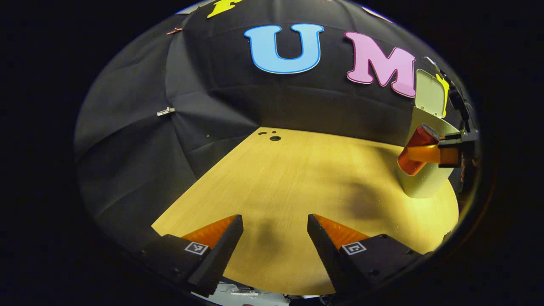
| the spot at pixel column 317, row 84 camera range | 46.4 cm |
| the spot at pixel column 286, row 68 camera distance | 43.9 cm |
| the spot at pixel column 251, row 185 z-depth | 37.5 cm |
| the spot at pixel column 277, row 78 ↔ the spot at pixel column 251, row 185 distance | 49.2 cm |
